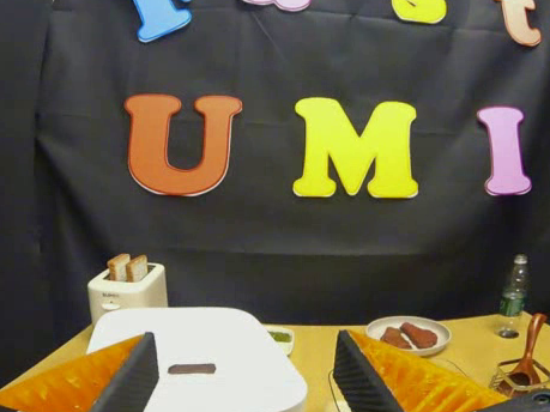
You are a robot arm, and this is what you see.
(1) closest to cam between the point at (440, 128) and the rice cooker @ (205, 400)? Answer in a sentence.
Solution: Depth-wise, of the point at (440, 128) and the rice cooker @ (205, 400), the nearer is the rice cooker @ (205, 400).
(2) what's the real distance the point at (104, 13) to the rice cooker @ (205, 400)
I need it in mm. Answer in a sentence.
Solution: The actual distance between the point at (104, 13) and the rice cooker @ (205, 400) is close to 1113 mm.
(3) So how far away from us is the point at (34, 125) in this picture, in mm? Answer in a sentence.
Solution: Looking through the camera, the point at (34, 125) is about 847 mm away.
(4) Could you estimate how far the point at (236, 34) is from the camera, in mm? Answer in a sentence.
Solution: The depth of the point at (236, 34) is 920 mm.
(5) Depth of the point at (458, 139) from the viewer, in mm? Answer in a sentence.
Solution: The picture puts the point at (458, 139) at a depth of 949 mm.
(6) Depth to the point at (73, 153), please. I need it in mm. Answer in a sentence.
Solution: Looking through the camera, the point at (73, 153) is about 892 mm away.
